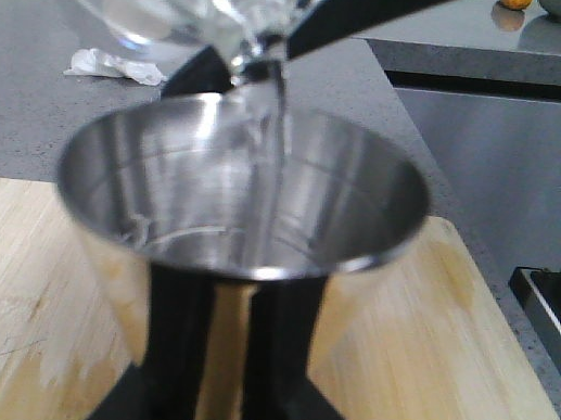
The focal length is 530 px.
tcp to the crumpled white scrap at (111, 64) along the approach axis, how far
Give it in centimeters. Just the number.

41.6

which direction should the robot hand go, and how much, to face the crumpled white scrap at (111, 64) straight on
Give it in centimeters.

left 8.8, up 3.6

